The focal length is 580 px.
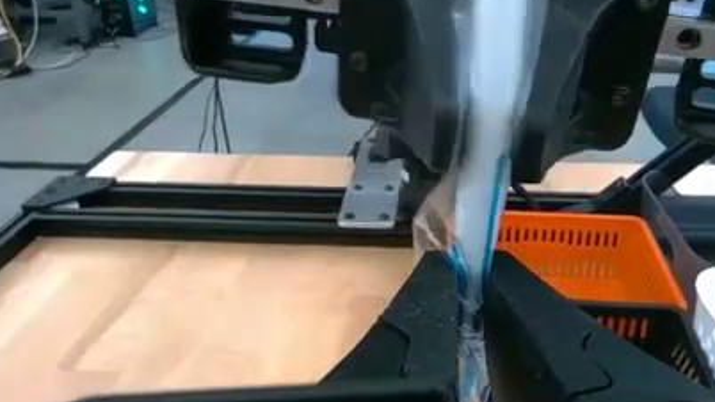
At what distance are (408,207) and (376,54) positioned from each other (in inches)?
14.90

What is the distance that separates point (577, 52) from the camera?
0.323 ft

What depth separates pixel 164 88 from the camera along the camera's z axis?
356.0cm

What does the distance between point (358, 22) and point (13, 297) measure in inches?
17.36

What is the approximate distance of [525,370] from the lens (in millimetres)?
73

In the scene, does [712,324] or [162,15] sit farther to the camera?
[162,15]

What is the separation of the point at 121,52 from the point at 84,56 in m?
0.240

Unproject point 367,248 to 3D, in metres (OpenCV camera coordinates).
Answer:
(0.010, 0.041, 0.511)

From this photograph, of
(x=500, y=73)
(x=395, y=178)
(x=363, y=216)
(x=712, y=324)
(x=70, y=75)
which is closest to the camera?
(x=500, y=73)

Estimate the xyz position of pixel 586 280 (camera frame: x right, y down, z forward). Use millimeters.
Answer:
(182, 63, 445)

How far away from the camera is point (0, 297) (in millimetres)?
475

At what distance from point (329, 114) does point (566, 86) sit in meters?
2.953

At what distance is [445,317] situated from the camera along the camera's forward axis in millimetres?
77

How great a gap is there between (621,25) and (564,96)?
5.2 centimetres

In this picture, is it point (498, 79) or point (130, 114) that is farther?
point (130, 114)

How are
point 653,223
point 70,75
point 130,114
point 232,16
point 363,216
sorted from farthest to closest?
point 70,75 > point 130,114 > point 363,216 > point 653,223 > point 232,16

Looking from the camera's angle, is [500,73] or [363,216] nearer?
[500,73]

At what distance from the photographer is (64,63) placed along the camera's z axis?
4.059m

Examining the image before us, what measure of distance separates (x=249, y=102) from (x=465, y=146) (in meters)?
3.223

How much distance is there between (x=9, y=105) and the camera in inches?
132.02

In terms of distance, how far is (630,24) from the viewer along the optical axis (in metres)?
0.129

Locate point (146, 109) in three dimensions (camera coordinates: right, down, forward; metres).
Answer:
(-1.133, -0.502, 3.231)

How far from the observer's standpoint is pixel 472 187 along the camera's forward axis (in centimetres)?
9.0
